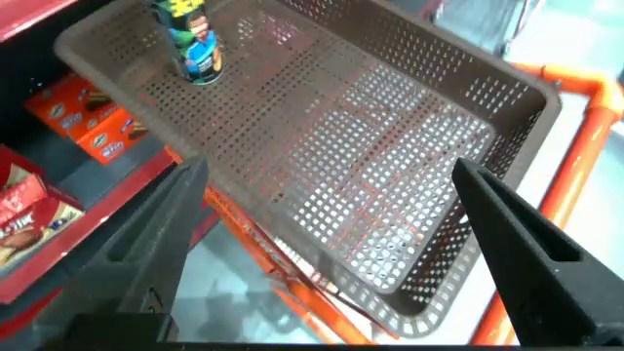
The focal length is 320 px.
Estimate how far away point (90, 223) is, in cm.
65.2
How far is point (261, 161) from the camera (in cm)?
43.1
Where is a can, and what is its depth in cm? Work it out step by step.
Pixel: (191, 38)
Edges: (168, 46), (213, 28)
Apparent size = √((213 − 168)² + (46 − 28)²) = 48 px
Real size ≈ 6.2 cm
Distance from the camera = focal length × real size ÷ apparent size = 320 × 6.2 ÷ 48 = 41.3 cm
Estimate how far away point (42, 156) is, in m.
0.673
